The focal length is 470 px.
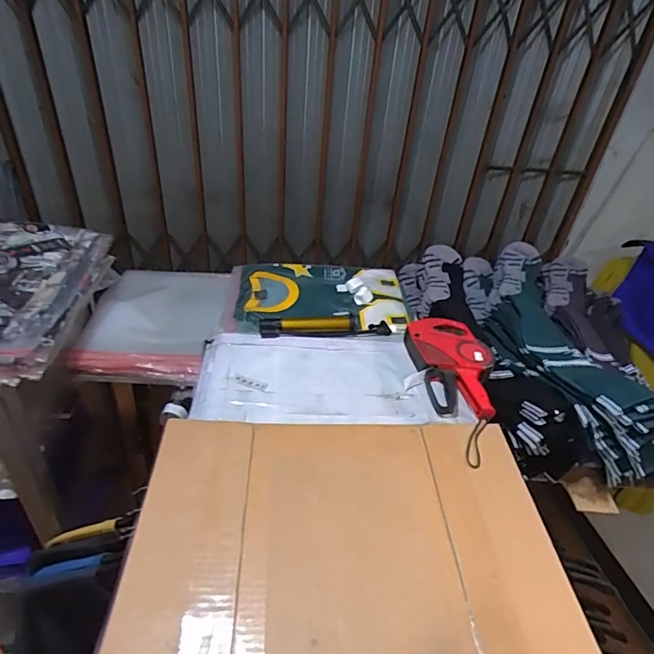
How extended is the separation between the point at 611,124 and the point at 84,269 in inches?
76.60

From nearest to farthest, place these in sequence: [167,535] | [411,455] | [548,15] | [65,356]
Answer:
[167,535] → [411,455] → [65,356] → [548,15]

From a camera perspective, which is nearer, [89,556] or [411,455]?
[411,455]

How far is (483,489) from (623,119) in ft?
5.786

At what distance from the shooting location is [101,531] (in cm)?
83.2

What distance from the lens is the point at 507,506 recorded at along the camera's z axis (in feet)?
2.035

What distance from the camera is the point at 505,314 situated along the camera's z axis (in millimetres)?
987

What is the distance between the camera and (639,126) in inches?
68.22

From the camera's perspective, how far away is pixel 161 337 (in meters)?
1.024

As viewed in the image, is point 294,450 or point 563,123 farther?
point 563,123

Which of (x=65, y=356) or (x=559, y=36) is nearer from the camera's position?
(x=65, y=356)

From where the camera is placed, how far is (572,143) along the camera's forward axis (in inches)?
76.08

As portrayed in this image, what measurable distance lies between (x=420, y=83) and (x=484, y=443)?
1617mm

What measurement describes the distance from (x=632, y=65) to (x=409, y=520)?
1.978m

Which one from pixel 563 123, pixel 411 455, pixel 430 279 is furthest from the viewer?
pixel 563 123

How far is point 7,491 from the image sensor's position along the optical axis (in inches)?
31.52

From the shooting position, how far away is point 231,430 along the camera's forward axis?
69.8 centimetres

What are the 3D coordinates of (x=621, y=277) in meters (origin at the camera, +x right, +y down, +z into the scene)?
(0.880, -0.147, 1.396)

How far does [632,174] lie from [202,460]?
1874 millimetres

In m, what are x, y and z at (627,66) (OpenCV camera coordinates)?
(1.130, -0.982, 1.760)

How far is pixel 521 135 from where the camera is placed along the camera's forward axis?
6.182 feet

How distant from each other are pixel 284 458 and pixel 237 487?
0.078 m

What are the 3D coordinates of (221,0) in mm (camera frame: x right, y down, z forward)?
(-375, -1163, 1666)
